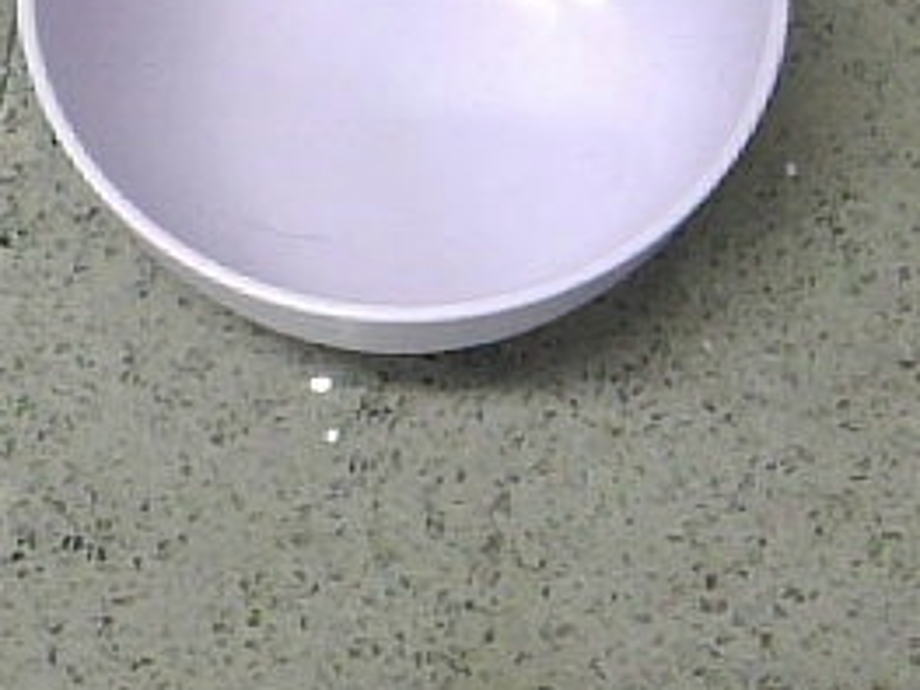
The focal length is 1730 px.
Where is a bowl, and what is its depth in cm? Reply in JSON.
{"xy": [400, 36], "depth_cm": 35.1}
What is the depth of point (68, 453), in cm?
33.6
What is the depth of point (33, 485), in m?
0.335
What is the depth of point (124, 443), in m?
0.337
